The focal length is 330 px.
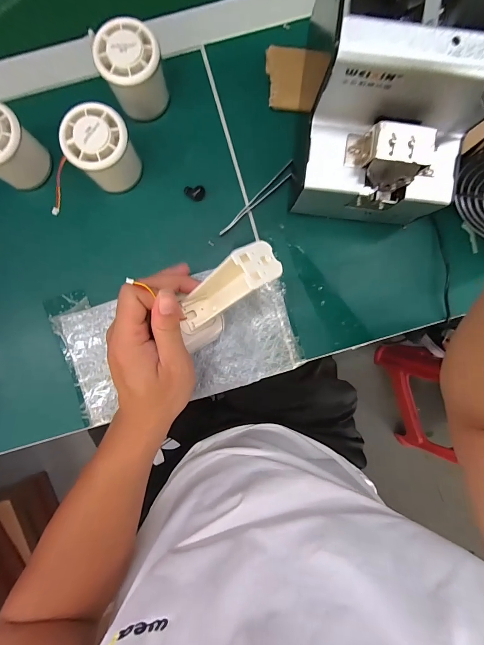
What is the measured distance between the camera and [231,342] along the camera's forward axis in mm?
338

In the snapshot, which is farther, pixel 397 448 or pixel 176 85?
pixel 397 448

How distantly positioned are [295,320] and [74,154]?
256 millimetres

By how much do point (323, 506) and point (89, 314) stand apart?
29.2 cm

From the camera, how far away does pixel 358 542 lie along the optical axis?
24.1cm

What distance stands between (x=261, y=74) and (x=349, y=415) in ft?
1.433

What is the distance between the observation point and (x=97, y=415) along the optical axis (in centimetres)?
33.8

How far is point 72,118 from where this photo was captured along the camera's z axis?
0.283 meters

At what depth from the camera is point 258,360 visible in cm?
33.6

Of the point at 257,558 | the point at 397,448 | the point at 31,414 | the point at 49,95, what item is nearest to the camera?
the point at 257,558

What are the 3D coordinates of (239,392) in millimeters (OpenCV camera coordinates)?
(-4, 109, 506)

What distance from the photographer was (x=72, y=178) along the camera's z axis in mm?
339

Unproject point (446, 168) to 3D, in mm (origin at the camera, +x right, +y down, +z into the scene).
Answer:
(168, -126, 267)

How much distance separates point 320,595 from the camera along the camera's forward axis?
0.209 m

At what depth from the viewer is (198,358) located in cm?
33.8

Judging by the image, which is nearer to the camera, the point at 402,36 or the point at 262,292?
the point at 402,36

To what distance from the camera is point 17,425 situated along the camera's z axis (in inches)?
15.85

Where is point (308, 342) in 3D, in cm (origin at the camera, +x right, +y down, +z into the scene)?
(7.0, 2.1, 34.2)

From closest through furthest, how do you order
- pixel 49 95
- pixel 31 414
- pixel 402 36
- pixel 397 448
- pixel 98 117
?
1. pixel 402 36
2. pixel 98 117
3. pixel 49 95
4. pixel 31 414
5. pixel 397 448

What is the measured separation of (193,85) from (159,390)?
12.46 inches

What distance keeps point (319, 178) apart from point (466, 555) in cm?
28.8

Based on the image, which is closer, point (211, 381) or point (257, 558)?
point (257, 558)

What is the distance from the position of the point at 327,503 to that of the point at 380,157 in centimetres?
29.0
